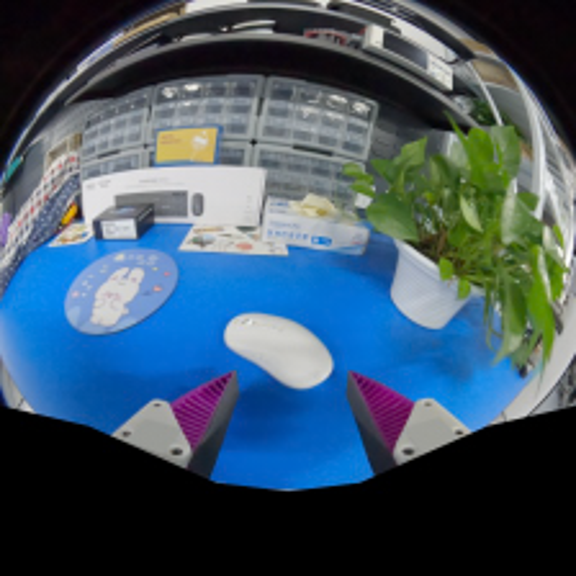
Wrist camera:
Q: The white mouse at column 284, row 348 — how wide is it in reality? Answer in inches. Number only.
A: 2.2
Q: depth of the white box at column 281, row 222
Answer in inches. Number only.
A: 16.6
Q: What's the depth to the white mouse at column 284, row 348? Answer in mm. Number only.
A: 214
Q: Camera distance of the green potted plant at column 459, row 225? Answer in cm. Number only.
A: 22.0
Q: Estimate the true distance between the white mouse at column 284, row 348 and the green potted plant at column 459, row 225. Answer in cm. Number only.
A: 26.6
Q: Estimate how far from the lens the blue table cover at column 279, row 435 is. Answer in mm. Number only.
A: 163
